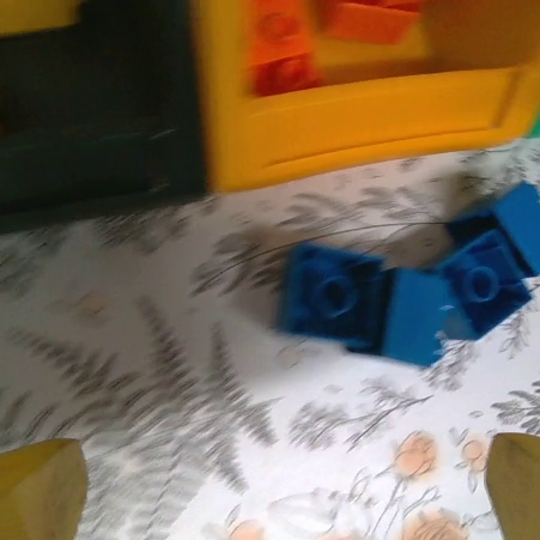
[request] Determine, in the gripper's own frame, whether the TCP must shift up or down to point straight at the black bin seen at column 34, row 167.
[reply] up
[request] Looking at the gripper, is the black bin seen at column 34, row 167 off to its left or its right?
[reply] left
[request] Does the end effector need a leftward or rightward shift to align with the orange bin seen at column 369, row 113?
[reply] right
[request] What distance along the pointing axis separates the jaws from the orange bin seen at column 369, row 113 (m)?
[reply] roughly 0.087 metres
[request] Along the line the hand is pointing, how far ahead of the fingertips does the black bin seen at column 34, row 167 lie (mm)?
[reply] roughly 55 millimetres
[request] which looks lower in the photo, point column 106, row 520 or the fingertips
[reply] point column 106, row 520
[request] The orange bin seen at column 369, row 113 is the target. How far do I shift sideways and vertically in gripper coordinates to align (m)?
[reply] right: 0.027 metres / up: 0.057 metres
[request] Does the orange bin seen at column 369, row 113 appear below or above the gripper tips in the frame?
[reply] above
